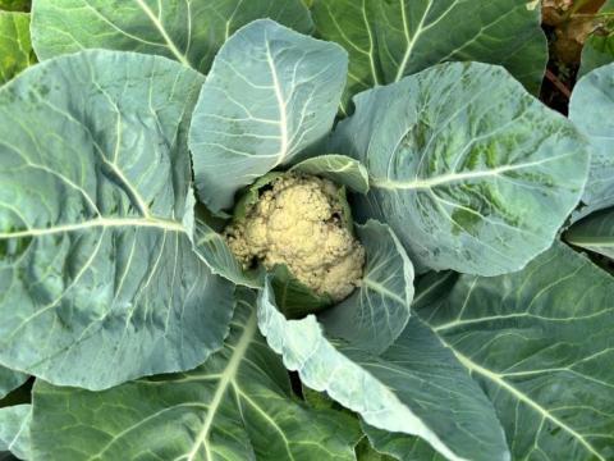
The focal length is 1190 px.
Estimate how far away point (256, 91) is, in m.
1.116
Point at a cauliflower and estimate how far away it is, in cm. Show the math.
Location: (301, 234)
Opposite edges: (252, 205), (361, 270)
Span in pixels = √((361 − 252)² + (270 − 205)²) = 127 px
Actual span ≈ 13.6 cm
Distance from the camera = focal length × actual span ÷ span in pixels = 1190 × 13.6 ÷ 127 = 127.4 cm
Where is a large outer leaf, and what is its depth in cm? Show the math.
Location: (466, 168)
Opposite edges: (348, 119), (571, 209)
Span in pixels = √((571 − 348)² + (209 − 119)²) = 240 px
Actual span ≈ 22.7 cm
Distance from the camera = focal length × actual span ÷ span in pixels = 1190 × 22.7 ÷ 240 = 112.6 cm
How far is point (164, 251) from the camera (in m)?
1.205
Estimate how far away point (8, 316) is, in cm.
107.3
